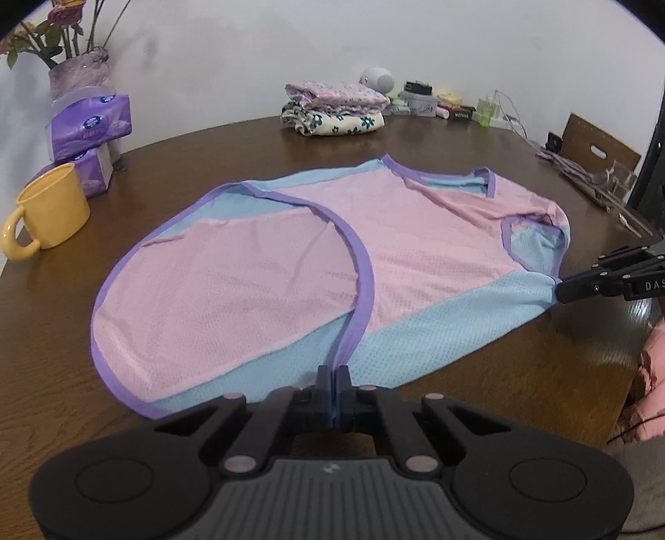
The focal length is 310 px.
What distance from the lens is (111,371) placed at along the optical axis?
166 millimetres

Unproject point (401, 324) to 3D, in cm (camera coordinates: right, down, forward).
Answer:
(4.8, 1.6, 21.2)

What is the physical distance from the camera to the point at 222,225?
0.925 ft

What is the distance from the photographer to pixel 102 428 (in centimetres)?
14.3

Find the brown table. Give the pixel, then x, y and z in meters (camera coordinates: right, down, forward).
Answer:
(208,141), at (-0.232, -0.297, 0.487)

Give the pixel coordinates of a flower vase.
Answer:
(77, 75)

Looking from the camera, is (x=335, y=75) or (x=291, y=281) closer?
(x=291, y=281)

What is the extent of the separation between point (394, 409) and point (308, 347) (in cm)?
11.2

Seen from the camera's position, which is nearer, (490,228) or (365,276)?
(365,276)

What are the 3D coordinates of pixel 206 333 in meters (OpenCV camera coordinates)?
(-0.086, 0.022, 0.198)

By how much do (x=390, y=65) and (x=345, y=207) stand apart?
67.9cm

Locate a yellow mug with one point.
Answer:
(50,208)

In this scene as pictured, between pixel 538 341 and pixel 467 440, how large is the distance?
0.201m

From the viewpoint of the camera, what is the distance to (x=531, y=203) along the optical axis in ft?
1.206

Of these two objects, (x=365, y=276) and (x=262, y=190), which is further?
(x=262, y=190)

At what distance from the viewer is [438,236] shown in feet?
0.973

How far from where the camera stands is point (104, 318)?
0.194 meters

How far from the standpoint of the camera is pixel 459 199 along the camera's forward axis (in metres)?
0.352

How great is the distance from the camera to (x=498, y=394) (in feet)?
0.593

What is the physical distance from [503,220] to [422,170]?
0.157 metres

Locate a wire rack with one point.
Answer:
(594, 179)
